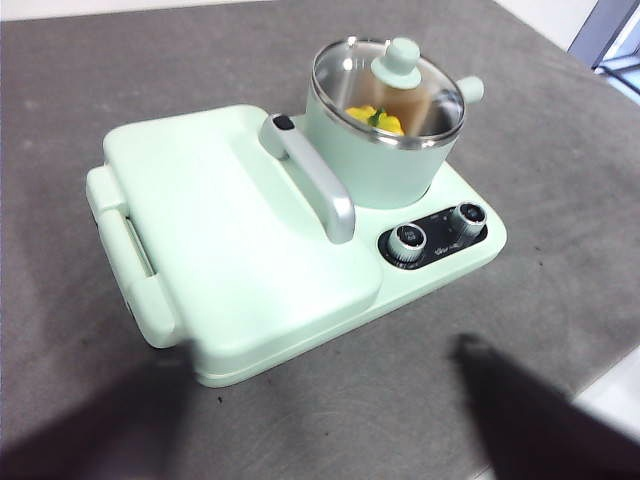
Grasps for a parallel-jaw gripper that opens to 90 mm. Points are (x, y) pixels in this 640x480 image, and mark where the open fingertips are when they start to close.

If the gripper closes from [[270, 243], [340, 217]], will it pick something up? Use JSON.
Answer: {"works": false, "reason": "finger_hits_object"}

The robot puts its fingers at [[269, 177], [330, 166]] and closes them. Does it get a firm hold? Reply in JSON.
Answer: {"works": true}

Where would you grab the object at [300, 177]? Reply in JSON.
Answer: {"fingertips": [[277, 193], [335, 168]]}

